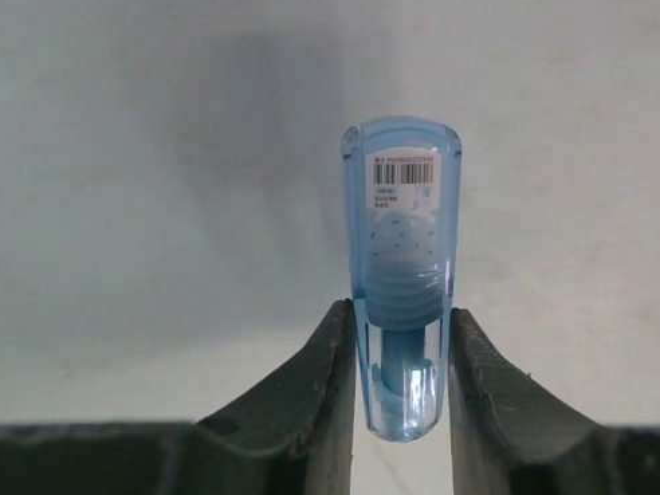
Question: How far into the scene is point 517,341, counting from the camera in inches? Tell me briefly.
Answer: The camera's distance to point 517,341 comes out to 7.6 inches.

Question: Is point 42,181 or is point 399,325 the farther one from the camera? Answer in a sentence.
Answer: Comparing how far point 42,181 and point 399,325 are from the camera, the farther is point 42,181.

Question: What is the depth value of point 408,31 in inches? Tell me briefly.
Answer: Measured from the camera, point 408,31 is 6.8 inches away.

Question: How far away does point 217,20 sit from the point where this was shot in inches? Answer in a sentence.
Answer: The estimated depth of point 217,20 from the camera is 6.7 inches.

Question: If you measured straight from point 189,116 to point 517,341 with a ruler, what would you get in inches? Answer in a sentence.
Answer: In the real scene, point 189,116 and point 517,341 are separated by 5.0 inches, point to point.

Question: How far does point 435,89 sit from point 217,20 in inches? Answer in a sentence.
Answer: The real-world distance between point 217,20 and point 435,89 is approximately 2.6 inches.

Question: Distance from point 399,325 to point 408,31 in inches? Tell me briefly.
Answer: The straight-line distance between point 408,31 and point 399,325 is 3.7 inches.

